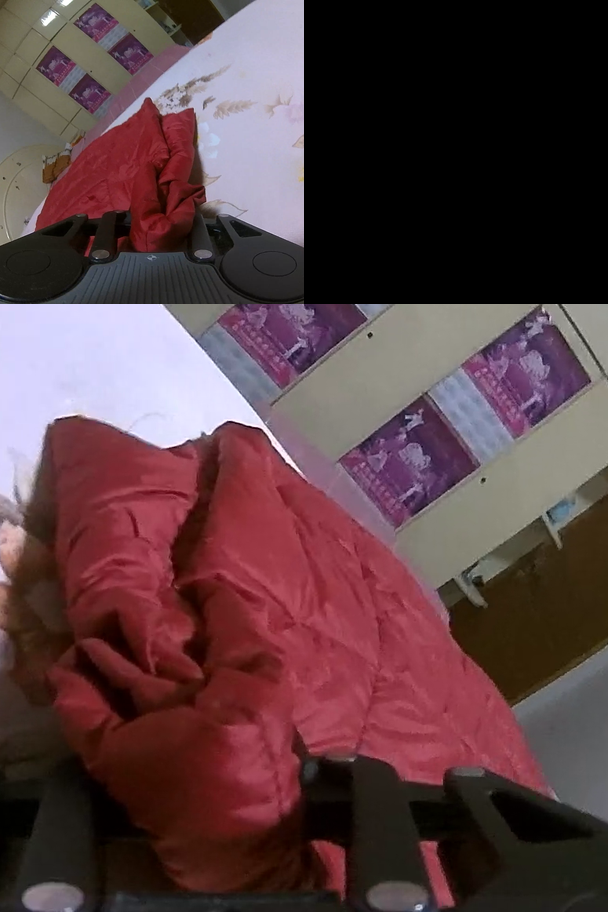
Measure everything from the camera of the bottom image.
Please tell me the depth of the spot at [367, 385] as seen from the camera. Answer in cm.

approximately 219.4 cm

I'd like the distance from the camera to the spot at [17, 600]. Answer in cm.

approximately 14.5 cm

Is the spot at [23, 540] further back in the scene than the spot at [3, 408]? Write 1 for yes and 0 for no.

0

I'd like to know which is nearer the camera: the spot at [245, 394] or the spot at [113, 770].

the spot at [113, 770]

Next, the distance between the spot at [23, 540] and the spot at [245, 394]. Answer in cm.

approximately 222.7 cm

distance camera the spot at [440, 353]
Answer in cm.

approximately 211.3 cm

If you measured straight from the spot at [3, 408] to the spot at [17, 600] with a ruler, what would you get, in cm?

approximately 8.7 cm

